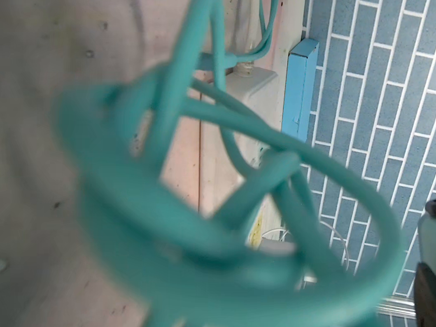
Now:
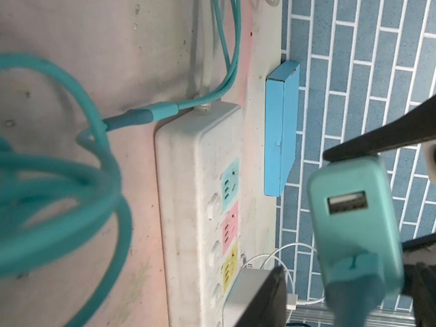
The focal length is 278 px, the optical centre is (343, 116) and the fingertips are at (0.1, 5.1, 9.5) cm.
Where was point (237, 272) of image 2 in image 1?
[260, 241]
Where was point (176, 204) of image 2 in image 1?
[217, 164]
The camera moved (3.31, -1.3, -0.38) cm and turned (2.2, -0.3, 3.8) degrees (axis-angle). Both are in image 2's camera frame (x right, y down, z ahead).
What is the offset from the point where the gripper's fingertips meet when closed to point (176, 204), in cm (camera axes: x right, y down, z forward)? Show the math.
In image 1: (217, 164)
Lens distortion: small
Corrected for the turn = (217, 164) rotated by (-2.2, 0.3, -3.8) degrees = (222, 183)
Parallax in x = 222 - 176 = 46 px
Pixels from centre = 222 - 343 = -121 px
Depth = (focal length * move right - pixels from centre * move ahead) / parallax = (278 * 3.31 - (-121) * (-0.38)) / 46 = (920.18 - 45.98) / 46 = 874.2 / 46 = 19.0 cm
Right of the camera: about -11.5 cm
Down from the camera: about 5.6 cm
From the fingertips = (right, down, depth) - fingertips = (-11.5, 5.6, 19.0) - (0.1, 5.1, 9.5) = (-11.6, 0.5, 9.5) cm
Would the fingertips close on that exact spot? no
